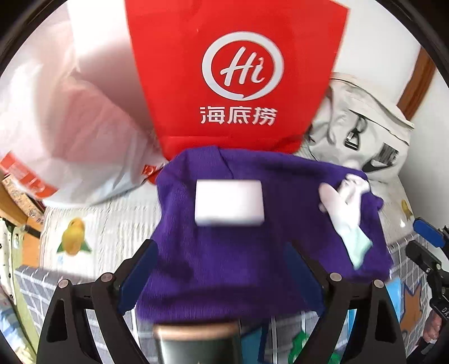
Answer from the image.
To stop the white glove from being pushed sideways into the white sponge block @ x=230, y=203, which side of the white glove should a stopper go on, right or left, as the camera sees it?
left

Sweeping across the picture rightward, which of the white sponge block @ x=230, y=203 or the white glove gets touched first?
the white sponge block

